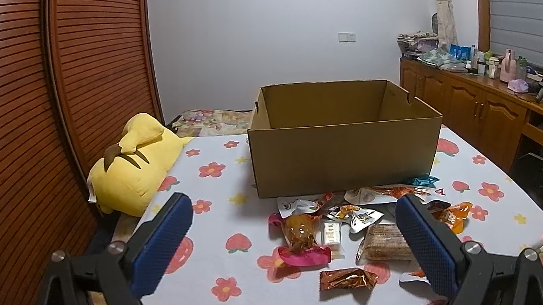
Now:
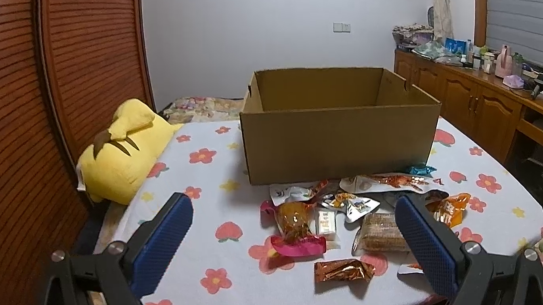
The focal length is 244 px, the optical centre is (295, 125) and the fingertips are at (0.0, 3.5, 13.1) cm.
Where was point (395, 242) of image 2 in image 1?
[396, 251]
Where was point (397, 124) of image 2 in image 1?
[399, 138]
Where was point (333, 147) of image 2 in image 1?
[338, 161]
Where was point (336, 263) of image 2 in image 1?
[340, 272]
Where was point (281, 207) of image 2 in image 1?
[288, 220]
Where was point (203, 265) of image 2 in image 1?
[214, 275]
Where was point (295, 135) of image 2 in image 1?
[301, 151]
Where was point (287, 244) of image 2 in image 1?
[293, 254]
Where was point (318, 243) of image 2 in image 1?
[323, 253]
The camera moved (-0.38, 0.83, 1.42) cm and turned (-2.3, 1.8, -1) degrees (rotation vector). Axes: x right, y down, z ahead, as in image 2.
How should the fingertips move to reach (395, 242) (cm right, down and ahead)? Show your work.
In image 1: (396, 251)
Lens distortion: too large to triangulate
Depth: about 23.4 cm
Right of the camera: about 11.2 cm
Down from the camera: about 13.1 cm
Offset = (right, down, depth) - fingertips = (11.2, 13.1, 23.4) - (0.0, 3.5, 13.1) = (11.2, 9.6, 10.3) cm
Between the fingers? no
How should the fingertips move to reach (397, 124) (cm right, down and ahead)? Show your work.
In image 1: (399, 138)
Lens distortion: small
Without the rotation = (399, 138) rotated by (2.3, -1.8, 1) degrees = (390, 130)
Shift in x = 390 - 397 = -7 px, too small to triangulate
Depth: about 33.2 cm
Right of the camera: about 14.8 cm
Down from the camera: about -0.1 cm
Offset = (right, down, depth) - fingertips = (14.8, -0.1, 33.2) - (0.0, 3.5, 13.1) = (14.8, -3.6, 20.1) cm
Between the fingers? no
